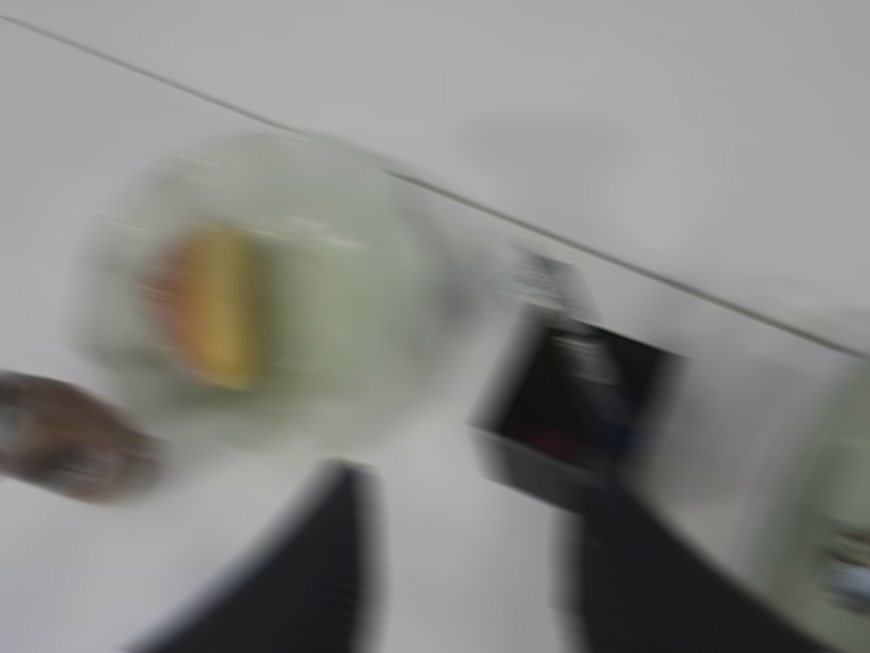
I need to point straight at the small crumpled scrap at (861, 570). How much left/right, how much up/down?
Go 21.1 centimetres to the right and 21.3 centimetres down.
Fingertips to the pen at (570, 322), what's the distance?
Distance is 25.4 centimetres.
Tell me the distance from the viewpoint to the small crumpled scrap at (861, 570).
Estimated at 40.4 centimetres.
